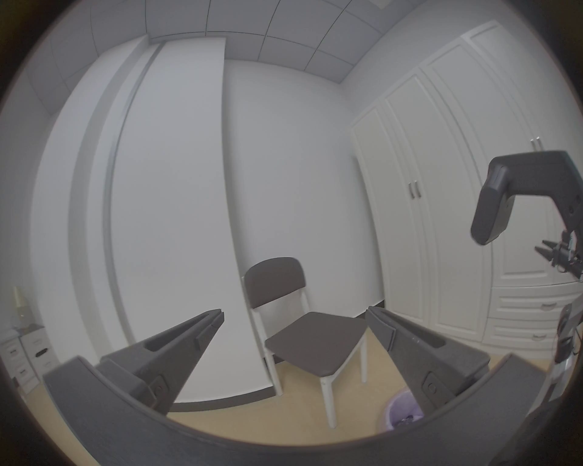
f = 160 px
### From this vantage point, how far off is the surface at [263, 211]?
about 105.4 centimeters

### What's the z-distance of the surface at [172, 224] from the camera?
about 60.5 centimeters

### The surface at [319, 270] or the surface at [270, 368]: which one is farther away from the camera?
the surface at [319, 270]

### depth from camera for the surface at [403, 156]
about 80.4 centimeters

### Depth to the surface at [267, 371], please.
about 68.7 centimeters

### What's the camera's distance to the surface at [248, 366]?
about 64.5 centimeters

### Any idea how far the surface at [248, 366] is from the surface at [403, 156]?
about 151.7 centimeters

